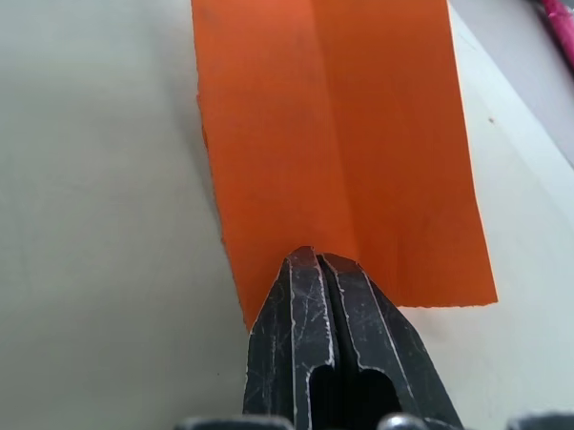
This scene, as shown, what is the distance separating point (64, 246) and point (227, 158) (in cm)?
4.8

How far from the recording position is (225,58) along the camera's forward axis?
0.386ft

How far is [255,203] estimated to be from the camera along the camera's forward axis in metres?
0.11

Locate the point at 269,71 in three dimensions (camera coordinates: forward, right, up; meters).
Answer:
(0.121, -0.006, 0.047)

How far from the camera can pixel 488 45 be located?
28.9cm

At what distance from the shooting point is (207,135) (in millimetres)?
109

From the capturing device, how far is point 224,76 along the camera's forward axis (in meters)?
0.12

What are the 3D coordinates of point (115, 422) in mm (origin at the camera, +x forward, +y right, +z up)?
(67, -31, -37)

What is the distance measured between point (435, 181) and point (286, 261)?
2.06 inches

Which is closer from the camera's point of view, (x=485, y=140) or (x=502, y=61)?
(x=485, y=140)

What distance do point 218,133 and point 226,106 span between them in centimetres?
1.0

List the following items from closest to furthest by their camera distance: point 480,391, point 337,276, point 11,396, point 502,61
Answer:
point 11,396, point 337,276, point 480,391, point 502,61

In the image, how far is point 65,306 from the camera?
0.240 ft

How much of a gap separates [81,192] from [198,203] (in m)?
0.03

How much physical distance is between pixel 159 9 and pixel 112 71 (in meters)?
0.04

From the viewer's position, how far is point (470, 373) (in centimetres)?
10.7

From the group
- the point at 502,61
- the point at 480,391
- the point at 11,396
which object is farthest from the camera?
the point at 502,61

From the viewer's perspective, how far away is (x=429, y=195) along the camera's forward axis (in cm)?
11.2

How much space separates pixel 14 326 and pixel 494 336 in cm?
12.8

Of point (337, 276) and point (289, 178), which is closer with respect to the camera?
point (337, 276)

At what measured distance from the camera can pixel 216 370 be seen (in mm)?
77

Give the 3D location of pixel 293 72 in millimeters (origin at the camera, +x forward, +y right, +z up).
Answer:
(124, 2, 47)

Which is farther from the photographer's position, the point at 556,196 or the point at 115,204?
the point at 556,196
